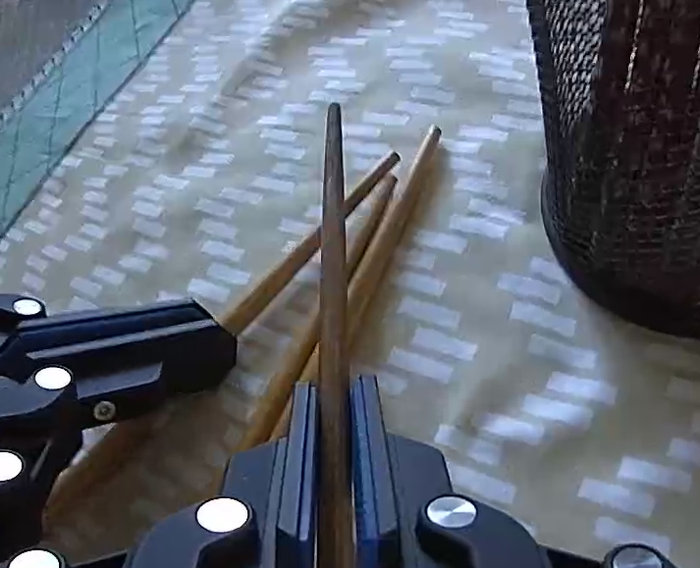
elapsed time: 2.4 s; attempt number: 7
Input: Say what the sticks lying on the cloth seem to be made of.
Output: Light brown wood
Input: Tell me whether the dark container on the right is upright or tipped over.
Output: The container is standing upright.
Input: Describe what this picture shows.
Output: A black gripper holds a dark wooden stick above several lighter sticks on a patterned cloth, with another black gripper at the left and a dark mesh container at the right.
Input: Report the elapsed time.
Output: The elapsed time is 2.4 s.
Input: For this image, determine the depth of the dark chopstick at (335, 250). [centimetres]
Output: 14.2cm.
